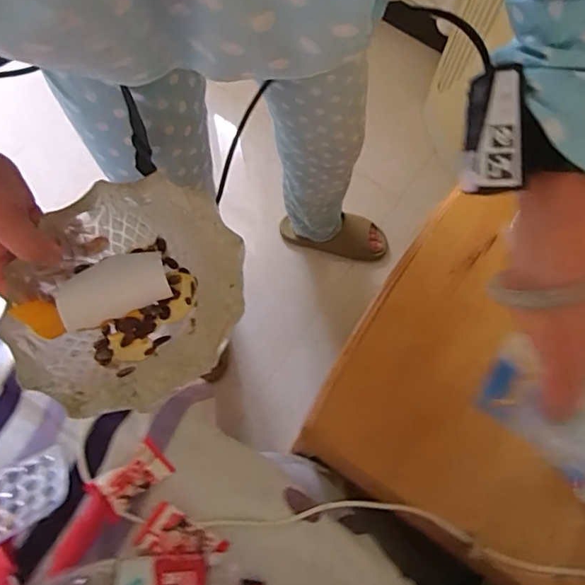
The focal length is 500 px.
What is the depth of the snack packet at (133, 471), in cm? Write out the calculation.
Endpoints: (107, 497), (162, 453)
Real size ≈ 6.0 cm
Apparent size = √((162 − 107)² + (497 − 453)²) = 70 px
Depth = focal length × real size / apparent size = 500 × 6.0 / 70 = 42.9 cm
